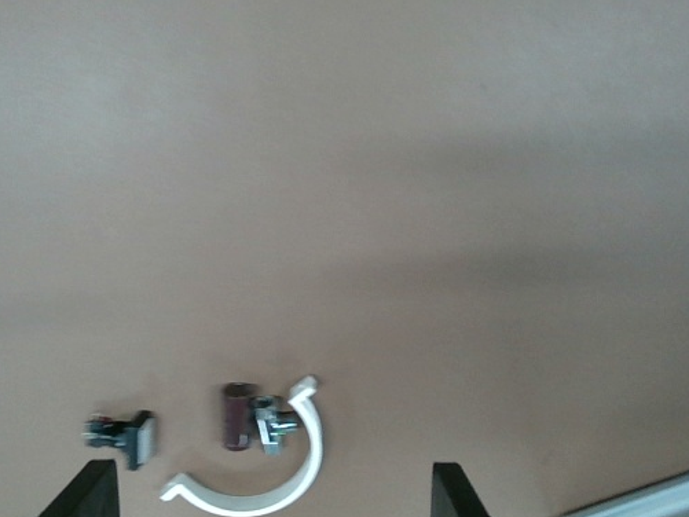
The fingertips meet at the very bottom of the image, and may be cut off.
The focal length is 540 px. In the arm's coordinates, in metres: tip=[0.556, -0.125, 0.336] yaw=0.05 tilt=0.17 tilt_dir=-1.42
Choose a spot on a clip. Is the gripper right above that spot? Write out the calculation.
Clip: at (299, 483)
Going straight down, the gripper lands at: (289, 262)
Gap right in the picture ≈ 0.003 m
Gap up in the picture ≈ -0.230 m
Picture right, in the arm's axes = (cos(yaw), sin(yaw)) = (cos(0.05), sin(0.05)) = (0.999, 0.050)
Picture up, in the arm's axes = (-sin(yaw), cos(yaw)) = (-0.050, 0.999)
Move = gap right × picture right + gap up × picture up = 0.003 × (0.999, 0.050) + (-0.230) × (-0.050, 0.999) = (0.014, -0.230) m
Goal = tip + move = (0.556, -0.125) + (0.014, -0.230) = (0.570, -0.355) m
Length of the move = √(0.014² + (-0.230)²) = 0.230 m
Lined up (within 0.02 m)? 0.230 ≥ 0.02, so no
